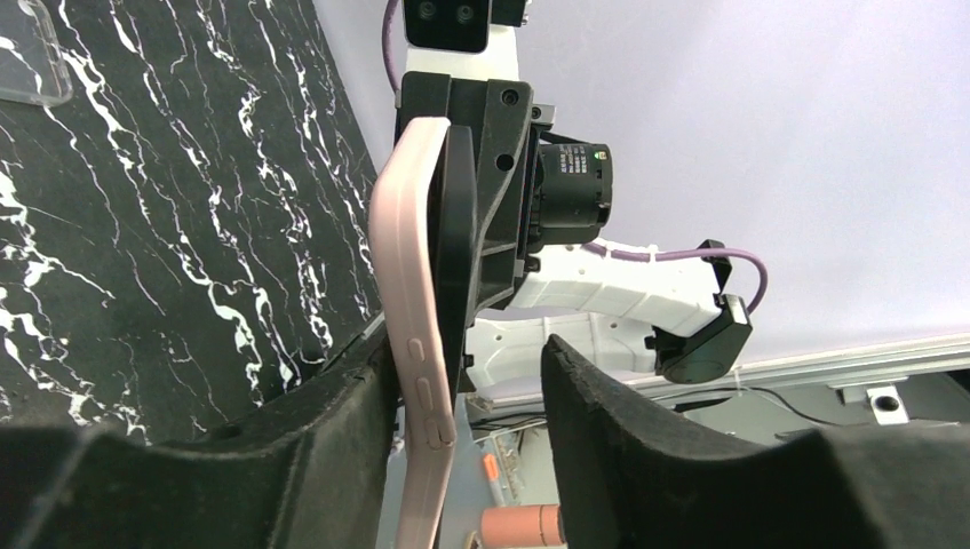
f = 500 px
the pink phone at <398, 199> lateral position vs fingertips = left by 14 millimetres
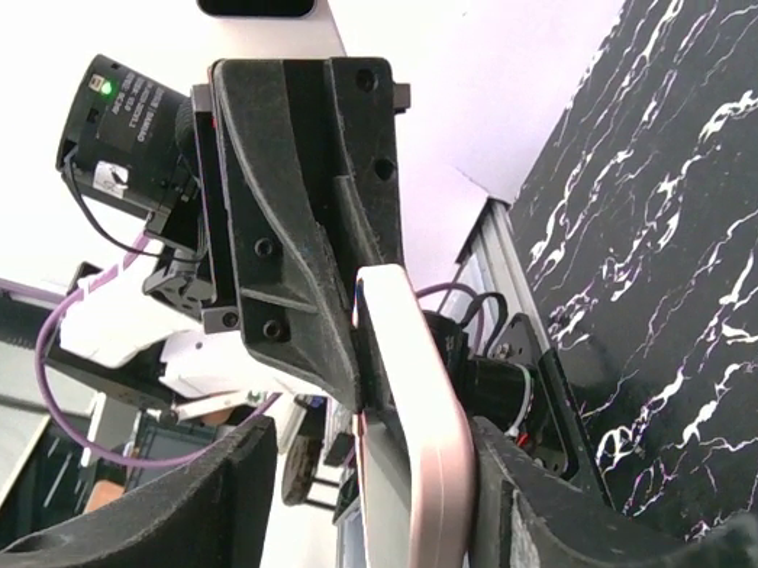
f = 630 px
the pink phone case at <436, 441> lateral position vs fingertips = right by 15 millimetres
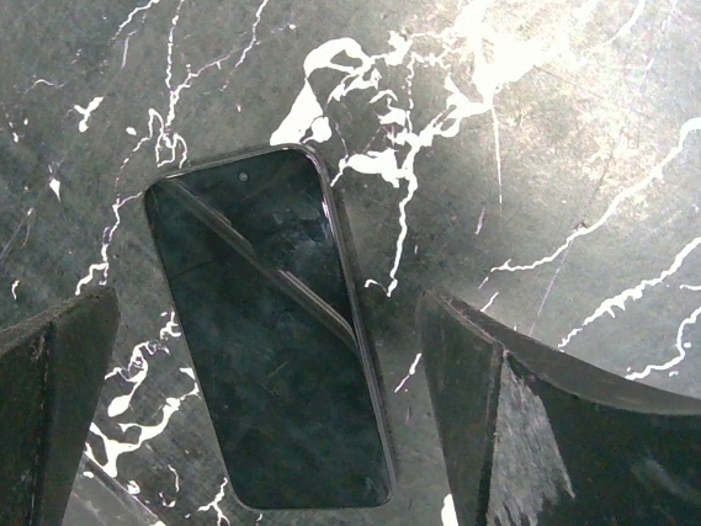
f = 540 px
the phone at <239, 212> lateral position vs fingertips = left by 11 millimetres
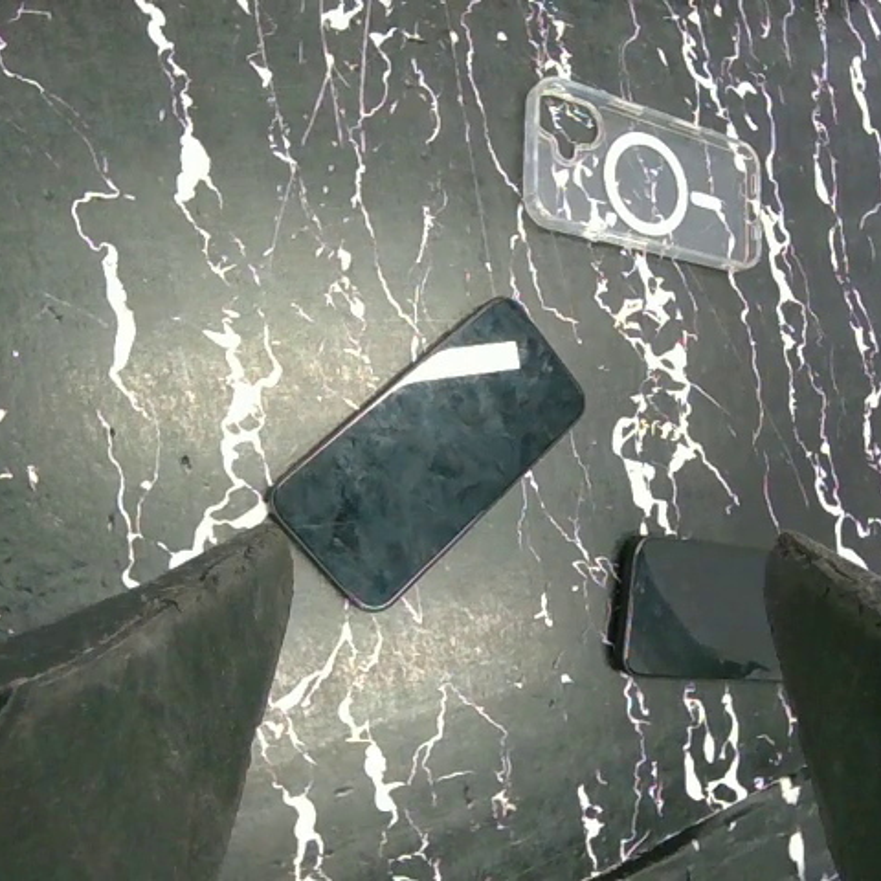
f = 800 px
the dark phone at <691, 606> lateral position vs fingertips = right by 82 millimetres
